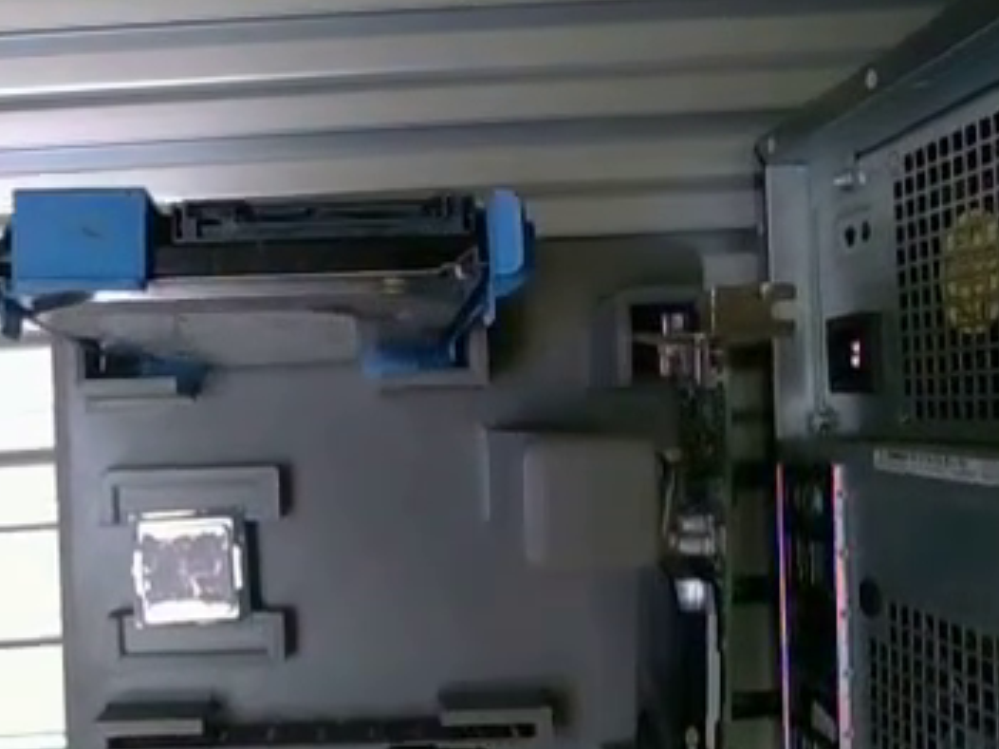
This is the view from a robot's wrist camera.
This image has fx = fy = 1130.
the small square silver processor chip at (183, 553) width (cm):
3.5
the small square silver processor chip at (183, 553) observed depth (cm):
36.0
